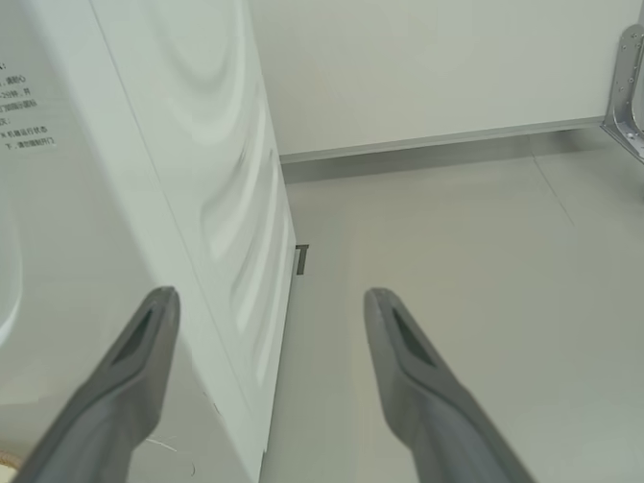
The estimated depth of pixel (248, 39) from the camera is 0.617m.
Pixel (489, 477) appears at a camera distance of 0.072m.
Of pixel (108, 181) and pixel (277, 276), the one farther from the camera is pixel (277, 276).
The depth of pixel (501, 164) is 0.994m.
The camera is separated from pixel (466, 26) by 0.829m.
